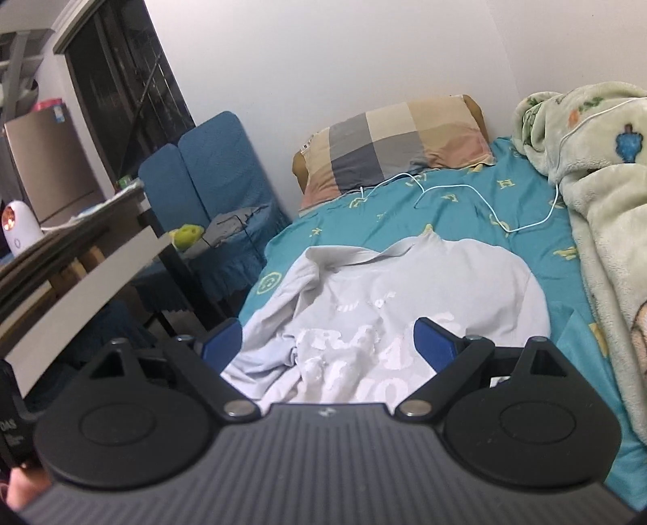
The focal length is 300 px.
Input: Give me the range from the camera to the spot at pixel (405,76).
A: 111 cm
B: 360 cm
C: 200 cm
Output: A
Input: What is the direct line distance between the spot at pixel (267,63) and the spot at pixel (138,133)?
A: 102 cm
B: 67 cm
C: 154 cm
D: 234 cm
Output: A
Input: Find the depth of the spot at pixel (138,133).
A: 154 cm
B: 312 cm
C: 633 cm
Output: A
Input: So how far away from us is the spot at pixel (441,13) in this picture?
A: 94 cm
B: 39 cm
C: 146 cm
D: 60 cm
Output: A
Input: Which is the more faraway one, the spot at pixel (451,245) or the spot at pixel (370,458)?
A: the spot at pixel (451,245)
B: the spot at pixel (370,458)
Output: A
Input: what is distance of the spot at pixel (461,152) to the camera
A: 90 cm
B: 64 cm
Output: A
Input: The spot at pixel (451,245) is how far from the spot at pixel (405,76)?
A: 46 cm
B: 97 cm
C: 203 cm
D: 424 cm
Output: B
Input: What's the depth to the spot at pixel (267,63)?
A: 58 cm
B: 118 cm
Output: B
